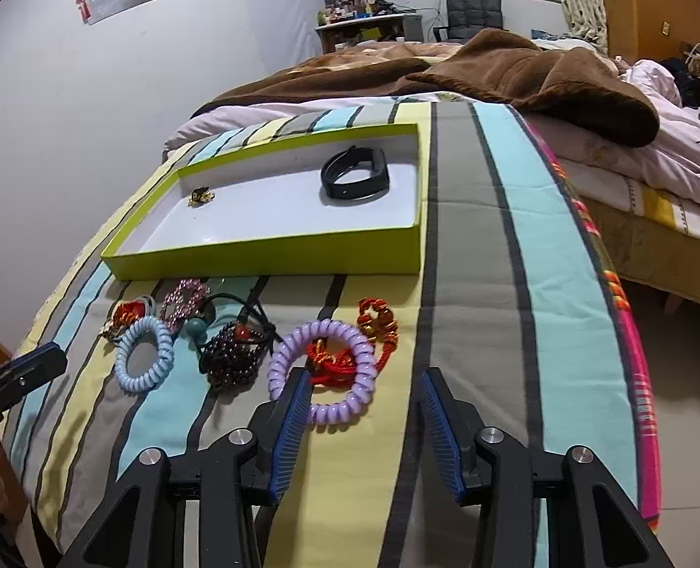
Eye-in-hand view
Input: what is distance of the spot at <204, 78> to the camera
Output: Around 1291 mm.
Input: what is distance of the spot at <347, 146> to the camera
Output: Around 270 mm.
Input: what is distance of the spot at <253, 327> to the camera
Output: Around 172 mm.
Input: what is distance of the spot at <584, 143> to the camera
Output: Around 384 mm.
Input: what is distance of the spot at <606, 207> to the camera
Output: Around 383 mm.
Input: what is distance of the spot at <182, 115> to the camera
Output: Around 1258 mm.
